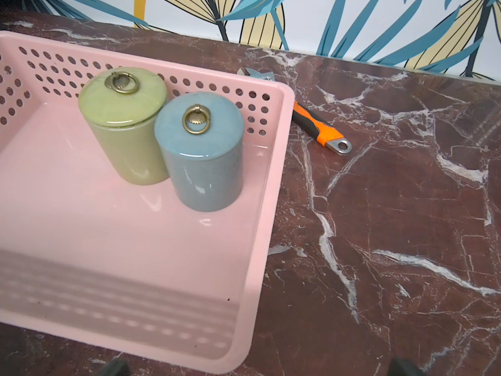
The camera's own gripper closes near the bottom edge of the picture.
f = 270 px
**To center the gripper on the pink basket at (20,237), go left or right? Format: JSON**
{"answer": "left"}

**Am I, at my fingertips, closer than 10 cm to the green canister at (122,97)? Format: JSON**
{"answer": false}

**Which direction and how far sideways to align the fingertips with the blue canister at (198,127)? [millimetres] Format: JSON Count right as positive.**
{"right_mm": -52}

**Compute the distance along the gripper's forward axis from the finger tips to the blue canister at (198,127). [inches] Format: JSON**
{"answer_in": 6.9}

